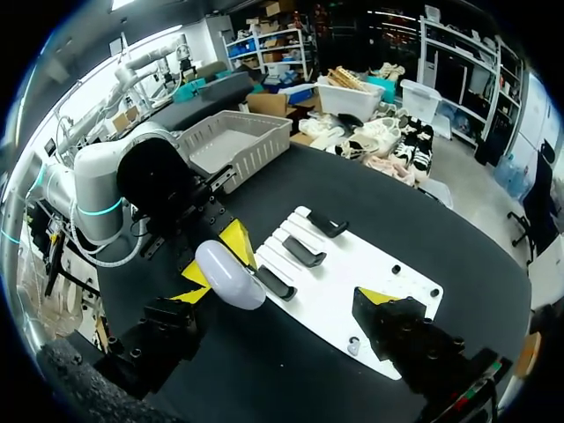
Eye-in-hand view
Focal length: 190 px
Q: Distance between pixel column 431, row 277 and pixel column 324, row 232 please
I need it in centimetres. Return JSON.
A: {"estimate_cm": 20.2}
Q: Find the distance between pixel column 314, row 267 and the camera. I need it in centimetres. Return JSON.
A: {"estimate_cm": 26.8}
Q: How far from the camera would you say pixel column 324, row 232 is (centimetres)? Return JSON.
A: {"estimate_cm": 28.8}
